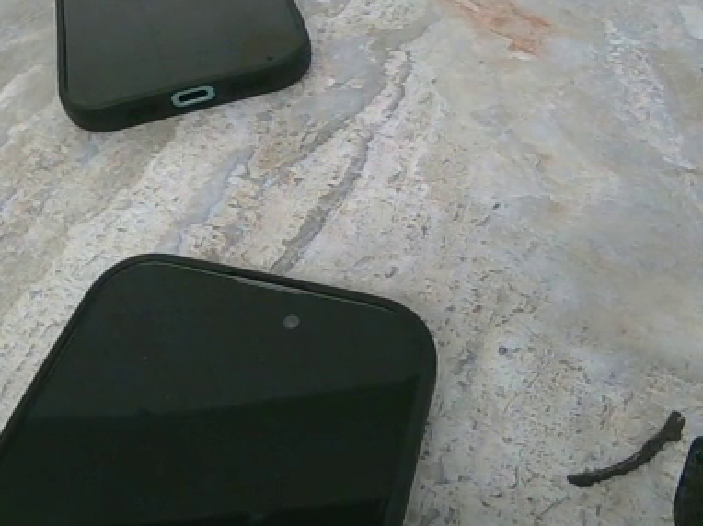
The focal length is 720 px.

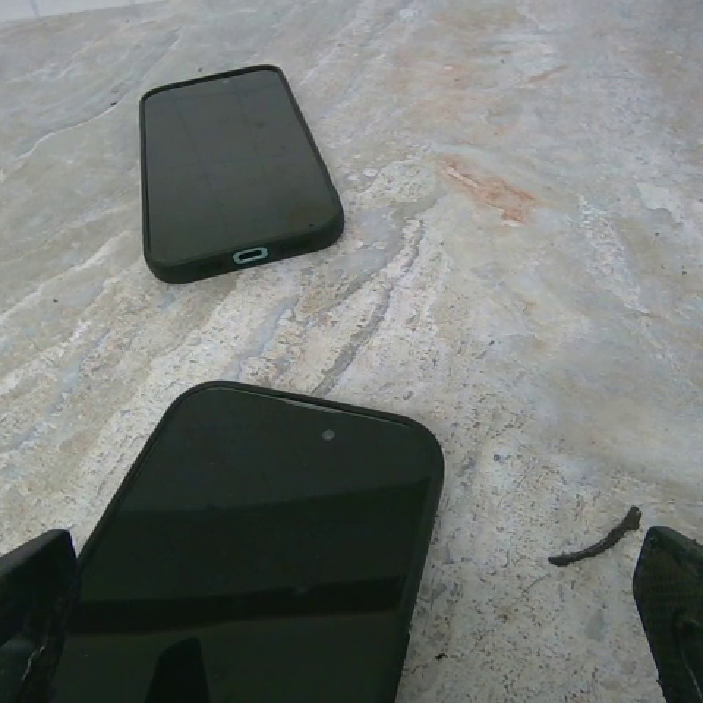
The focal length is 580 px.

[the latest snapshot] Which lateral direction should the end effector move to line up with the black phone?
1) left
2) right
1
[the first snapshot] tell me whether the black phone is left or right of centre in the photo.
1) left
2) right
1
